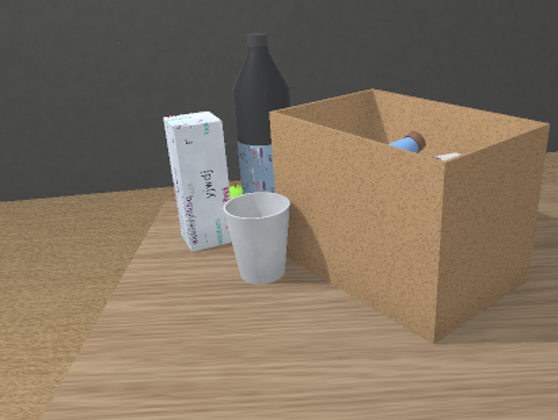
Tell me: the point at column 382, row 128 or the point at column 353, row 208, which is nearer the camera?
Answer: The point at column 353, row 208.
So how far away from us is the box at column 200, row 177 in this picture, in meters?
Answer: 0.822 metres.
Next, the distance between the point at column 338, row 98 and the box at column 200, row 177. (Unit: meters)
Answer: 0.237 metres.
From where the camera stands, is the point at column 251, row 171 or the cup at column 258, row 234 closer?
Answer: The cup at column 258, row 234.
